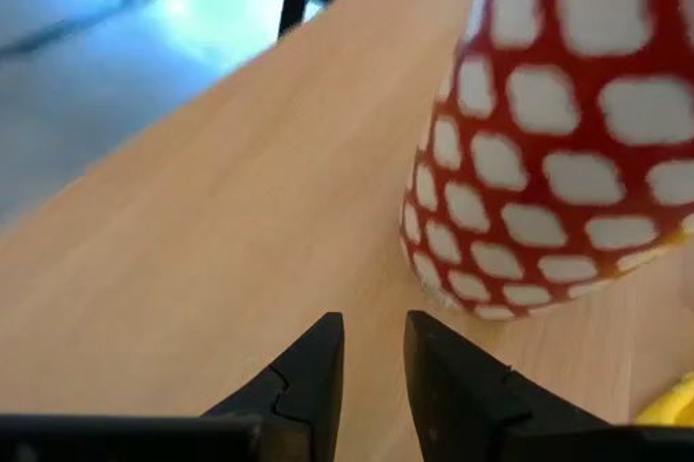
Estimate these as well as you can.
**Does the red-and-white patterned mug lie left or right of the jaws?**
Pretty sure it's right.

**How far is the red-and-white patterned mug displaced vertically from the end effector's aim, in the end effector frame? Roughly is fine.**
Target offset 4 cm up.

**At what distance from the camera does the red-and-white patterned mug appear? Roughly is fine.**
8 cm or so.

